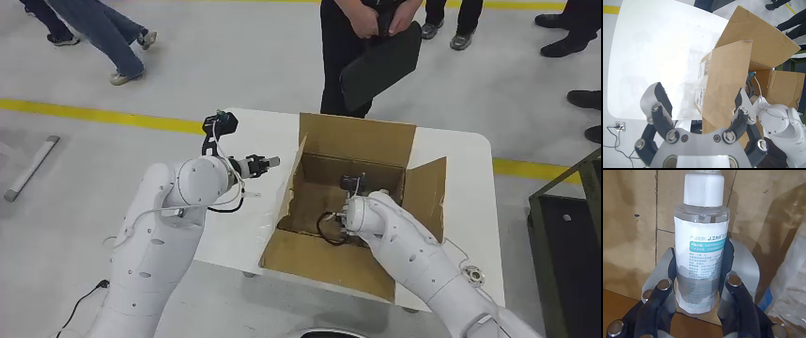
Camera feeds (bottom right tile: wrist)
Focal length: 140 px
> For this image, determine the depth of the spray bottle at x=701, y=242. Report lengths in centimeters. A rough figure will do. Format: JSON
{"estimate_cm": 10}
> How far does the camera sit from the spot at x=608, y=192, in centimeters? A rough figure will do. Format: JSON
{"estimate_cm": 12}
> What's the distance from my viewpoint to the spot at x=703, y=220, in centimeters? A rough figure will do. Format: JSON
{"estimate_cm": 9}
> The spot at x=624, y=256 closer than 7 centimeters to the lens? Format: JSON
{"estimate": false}
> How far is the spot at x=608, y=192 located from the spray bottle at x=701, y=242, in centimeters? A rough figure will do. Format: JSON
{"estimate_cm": 11}
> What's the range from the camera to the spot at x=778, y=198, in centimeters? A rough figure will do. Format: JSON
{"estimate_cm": 11}
